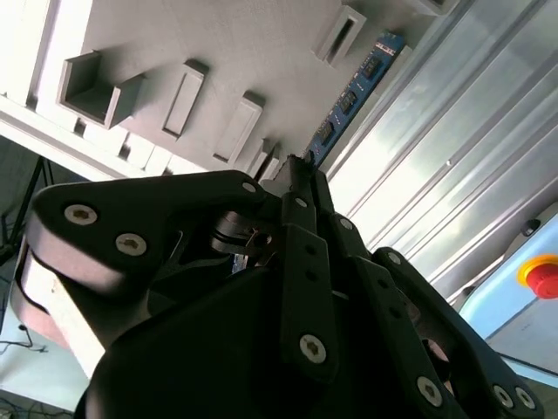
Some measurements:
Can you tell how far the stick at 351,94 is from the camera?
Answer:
approx. 0.156 m
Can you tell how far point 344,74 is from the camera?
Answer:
approx. 0.251 m
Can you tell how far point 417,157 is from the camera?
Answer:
approx. 0.287 m
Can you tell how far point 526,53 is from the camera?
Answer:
approx. 0.244 m
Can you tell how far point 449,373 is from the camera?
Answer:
approx. 0.095 m
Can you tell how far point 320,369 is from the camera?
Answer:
approx. 0.064 m
